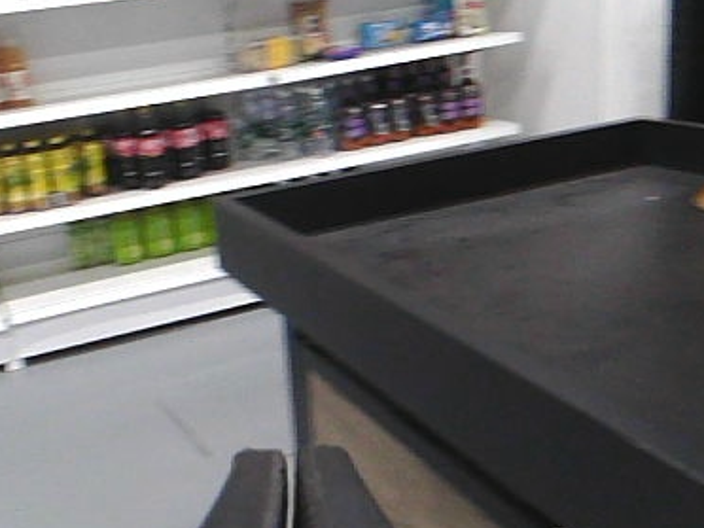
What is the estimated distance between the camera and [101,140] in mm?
2846

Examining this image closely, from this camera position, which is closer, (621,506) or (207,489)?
(621,506)

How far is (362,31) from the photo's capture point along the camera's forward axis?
3.212m

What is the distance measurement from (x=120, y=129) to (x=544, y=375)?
8.123 ft

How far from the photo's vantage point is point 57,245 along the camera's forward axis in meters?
3.003

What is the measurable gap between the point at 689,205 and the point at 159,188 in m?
1.897

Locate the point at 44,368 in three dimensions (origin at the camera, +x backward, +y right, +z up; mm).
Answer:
(-2649, -889, -302)

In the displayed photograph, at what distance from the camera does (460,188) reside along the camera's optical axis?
1.374m

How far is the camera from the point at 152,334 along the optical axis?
284.1 cm

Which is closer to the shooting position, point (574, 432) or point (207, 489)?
point (574, 432)

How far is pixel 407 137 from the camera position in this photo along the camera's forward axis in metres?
3.164

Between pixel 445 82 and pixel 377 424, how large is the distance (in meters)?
2.331

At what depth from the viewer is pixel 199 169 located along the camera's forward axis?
116.28 inches

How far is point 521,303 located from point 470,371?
0.283 meters

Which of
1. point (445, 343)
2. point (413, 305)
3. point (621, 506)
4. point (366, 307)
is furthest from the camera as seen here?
point (366, 307)

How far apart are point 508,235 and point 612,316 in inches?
11.64

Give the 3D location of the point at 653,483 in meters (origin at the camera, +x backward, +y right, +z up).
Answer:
(-0.543, 0.169, -0.125)

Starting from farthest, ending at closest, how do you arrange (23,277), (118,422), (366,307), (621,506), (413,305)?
(23,277), (118,422), (366,307), (413,305), (621,506)

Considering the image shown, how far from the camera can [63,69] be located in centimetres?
289.1

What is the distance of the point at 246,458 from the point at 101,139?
2.887 m

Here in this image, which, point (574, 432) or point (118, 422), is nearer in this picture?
point (574, 432)

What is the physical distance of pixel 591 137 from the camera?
1429 mm

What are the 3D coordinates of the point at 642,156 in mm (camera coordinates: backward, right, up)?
(-1496, 446, 166)
